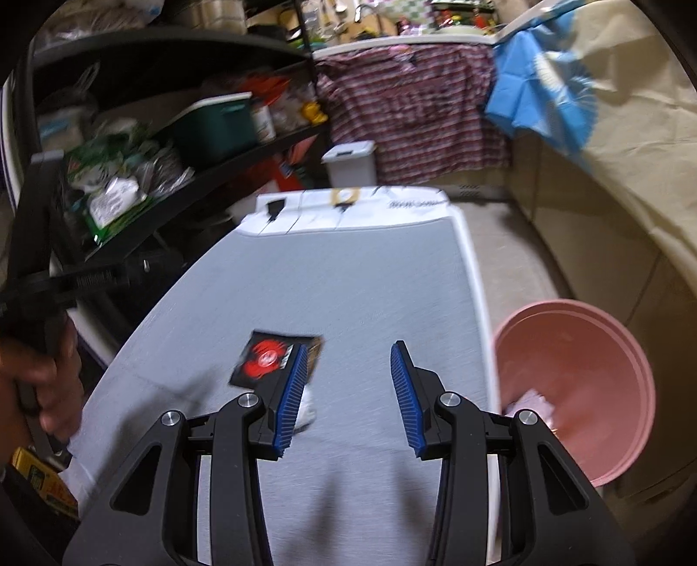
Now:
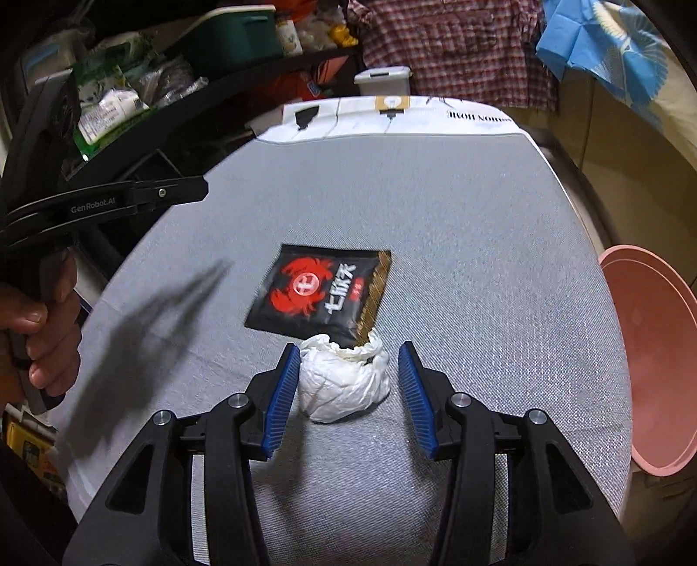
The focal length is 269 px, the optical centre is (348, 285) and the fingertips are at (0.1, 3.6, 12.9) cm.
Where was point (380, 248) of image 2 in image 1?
[316, 335]
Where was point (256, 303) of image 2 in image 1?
[236, 369]
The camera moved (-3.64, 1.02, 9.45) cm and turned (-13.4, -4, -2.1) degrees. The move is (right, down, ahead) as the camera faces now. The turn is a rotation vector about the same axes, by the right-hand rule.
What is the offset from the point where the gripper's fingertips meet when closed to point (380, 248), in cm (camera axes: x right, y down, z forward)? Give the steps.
Same point in image 1: (316, 335)
Lens distortion: small
Corrected for the turn = (316, 335) rotated by (13.4, 4, 2.1) degrees = (335, 271)
Shift in x = 335 - 380 = -45 px
Pixels from centre = 335 - 348 = -13 px
Depth = (focal length · move right - pixels from centre · move ahead) / shift = (269 · (-3.64) - (-13) · 9.45) / (-45) = (-979.16 - (-122.85)) / (-45) = -856.31 / (-45) = 19.0 cm
Right of the camera = (x - centre x) · depth / focal length = (380 - 348) · 19.0 / 269 = 2.3 cm
Down from the camera = (y - centre y) · depth / focal length = (248 - 285) · 19.0 / 269 = -2.6 cm
Offset = (right, down, depth) - fingertips = (2.3, -2.6, 19.0) - (0.1, 3.6, 12.9) = (2.2, -6.2, 6.1) cm
If I closed now, would that point be between the fingertips? no
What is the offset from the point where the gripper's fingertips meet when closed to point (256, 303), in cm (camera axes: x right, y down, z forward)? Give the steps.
Same point in image 1: (236, 369)
Lens distortion: too large to triangulate
Estimated depth ≈ 17.7 cm
Right of the camera ≈ -6.3 cm
Down from the camera ≈ 1.2 cm
Offset = (right, down, depth) - fingertips = (-6.3, 1.2, 17.7) - (0.1, 3.6, 12.9) = (-6.4, -2.4, 4.8) cm
If I closed now, would that point be between the fingertips? no
